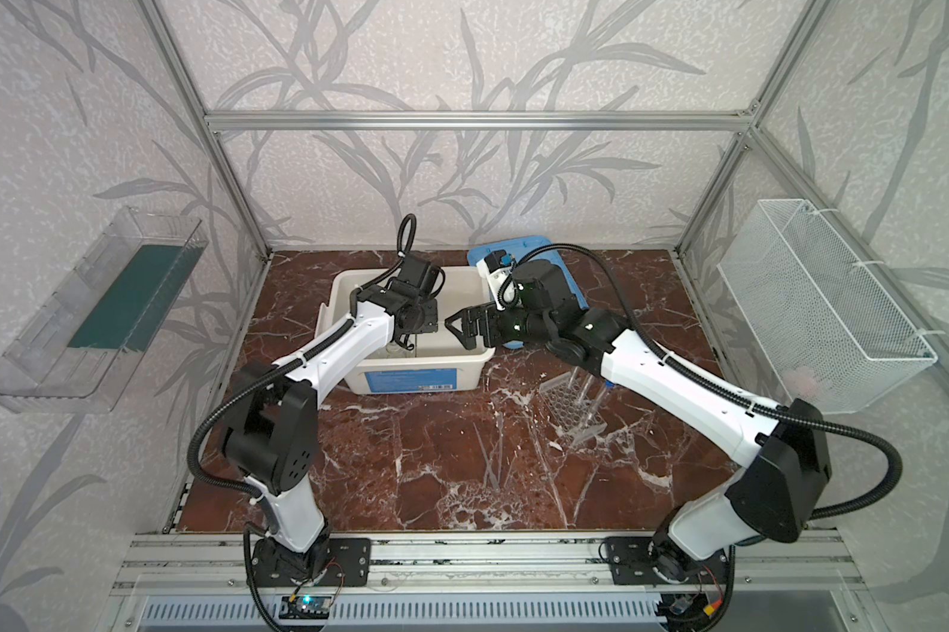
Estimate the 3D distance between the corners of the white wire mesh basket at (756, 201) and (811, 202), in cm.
9.6
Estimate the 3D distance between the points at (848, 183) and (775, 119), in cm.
24.4
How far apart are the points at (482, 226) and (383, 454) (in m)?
0.655
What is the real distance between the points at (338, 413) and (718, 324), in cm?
96.0
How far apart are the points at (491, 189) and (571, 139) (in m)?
0.229
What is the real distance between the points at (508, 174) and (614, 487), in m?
0.737
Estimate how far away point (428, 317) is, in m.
0.833
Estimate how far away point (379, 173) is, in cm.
109.7
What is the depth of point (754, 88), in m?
0.935
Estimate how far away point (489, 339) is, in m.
0.680
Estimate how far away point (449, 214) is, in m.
1.202
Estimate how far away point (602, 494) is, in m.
0.830
